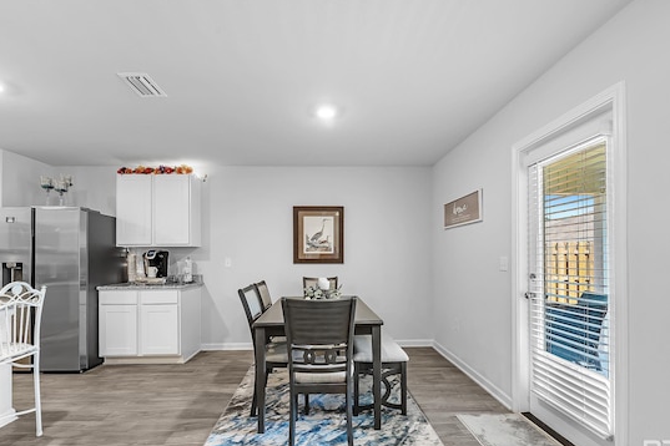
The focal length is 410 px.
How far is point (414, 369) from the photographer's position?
4.25m

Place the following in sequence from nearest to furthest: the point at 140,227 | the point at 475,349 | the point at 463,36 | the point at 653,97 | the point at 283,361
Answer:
the point at 653,97 < the point at 463,36 < the point at 283,361 < the point at 475,349 < the point at 140,227

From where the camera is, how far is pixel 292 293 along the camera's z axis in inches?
208

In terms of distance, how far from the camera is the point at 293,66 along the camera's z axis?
251cm

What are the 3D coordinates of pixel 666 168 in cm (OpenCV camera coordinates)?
(142, -23, 177)

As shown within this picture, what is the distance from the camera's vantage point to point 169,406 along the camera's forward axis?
3261mm

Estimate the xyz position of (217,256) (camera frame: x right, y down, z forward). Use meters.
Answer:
(-1.55, 0.44, 5.30)

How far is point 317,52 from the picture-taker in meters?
2.34

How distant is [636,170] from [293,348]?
2.05 m

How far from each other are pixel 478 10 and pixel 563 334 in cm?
202

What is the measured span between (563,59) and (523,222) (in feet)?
3.74

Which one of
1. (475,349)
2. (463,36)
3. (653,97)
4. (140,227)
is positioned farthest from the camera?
(140,227)

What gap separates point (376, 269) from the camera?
17.7 ft

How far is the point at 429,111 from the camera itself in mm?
3356

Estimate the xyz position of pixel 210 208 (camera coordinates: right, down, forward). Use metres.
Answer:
(-1.65, -0.19, 5.32)

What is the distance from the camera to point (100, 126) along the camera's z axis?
3.63 metres

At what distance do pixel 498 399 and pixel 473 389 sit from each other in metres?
0.30

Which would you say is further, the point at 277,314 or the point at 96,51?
the point at 277,314

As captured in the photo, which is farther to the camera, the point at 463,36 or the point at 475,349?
the point at 475,349

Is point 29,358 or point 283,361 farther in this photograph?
point 29,358

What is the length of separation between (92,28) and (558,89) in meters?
2.67

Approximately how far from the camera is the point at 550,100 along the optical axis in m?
2.63

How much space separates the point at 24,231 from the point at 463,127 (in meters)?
4.62
